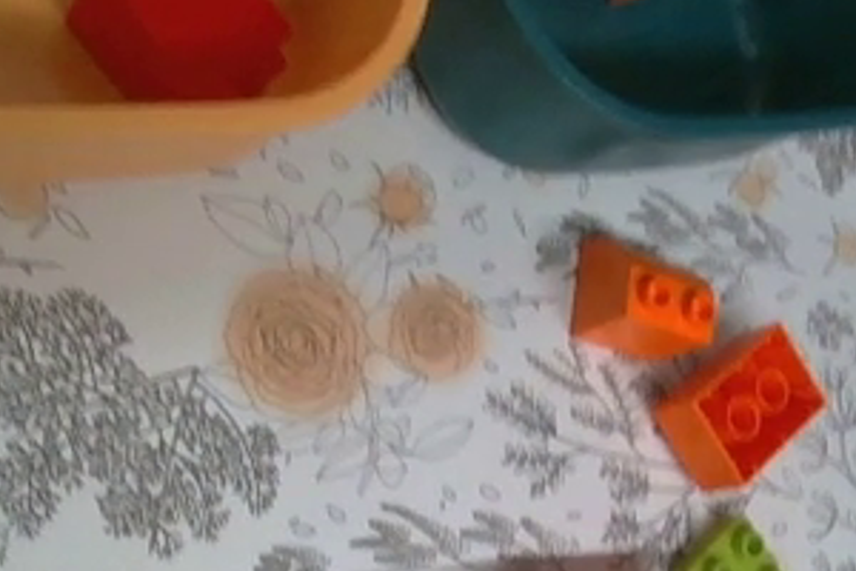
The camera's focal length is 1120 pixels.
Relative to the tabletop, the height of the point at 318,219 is 0.00m.
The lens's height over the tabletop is 0.27m.
